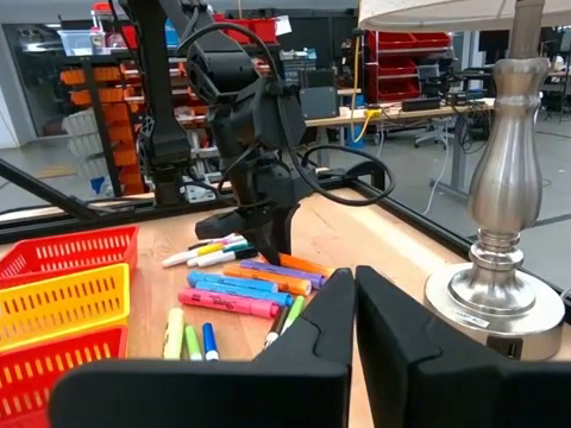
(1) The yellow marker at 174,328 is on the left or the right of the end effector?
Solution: Left.
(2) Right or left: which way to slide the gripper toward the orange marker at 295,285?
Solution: Left.
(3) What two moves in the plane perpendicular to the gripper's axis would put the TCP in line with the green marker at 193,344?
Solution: Left by 12.6 centimeters, then down by 18.8 centimeters.
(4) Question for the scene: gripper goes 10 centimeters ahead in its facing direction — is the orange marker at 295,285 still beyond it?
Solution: Yes.
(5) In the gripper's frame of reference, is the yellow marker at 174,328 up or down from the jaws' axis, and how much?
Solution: Down by 18.3 centimeters.
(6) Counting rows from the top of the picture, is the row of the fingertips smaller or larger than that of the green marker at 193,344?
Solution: Smaller.
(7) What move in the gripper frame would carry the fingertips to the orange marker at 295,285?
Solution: Left by 3.2 centimeters, then down by 17.7 centimeters, then forward by 29.3 centimeters.
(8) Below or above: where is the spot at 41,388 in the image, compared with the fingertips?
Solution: Below.
